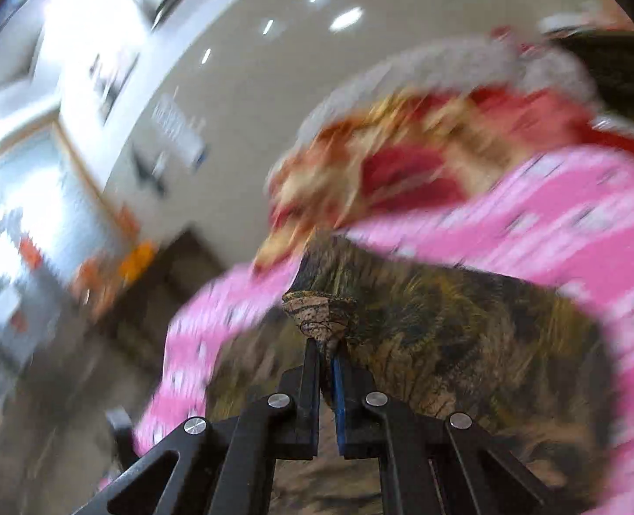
Do you think point (x=532, y=200) or point (x=445, y=182) is closer to the camera?
a: point (x=445, y=182) b: point (x=532, y=200)
b
What is the depth value of point (x=268, y=360)?
a: 176 mm b: 677 mm c: 345 mm d: 89 mm
c
In terms of depth, which comes first from the camera: point (x=252, y=52) or point (x=379, y=213)?
a: point (x=379, y=213) b: point (x=252, y=52)
a
Depth to point (x=409, y=156), please.
a: 943 mm b: 616 mm
b
I want to know how far point (x=379, y=213) is from point (x=280, y=230).
a: 255 mm b: 524 mm c: 124 mm d: 1074 mm
a
Distance of point (x=280, y=230) from the lens?
a: 2215 mm b: 1206 mm c: 4069 mm d: 657 mm
d
How distant is point (x=268, y=360) from point (x=252, y=52)?
a: 1303 mm b: 618 mm
a
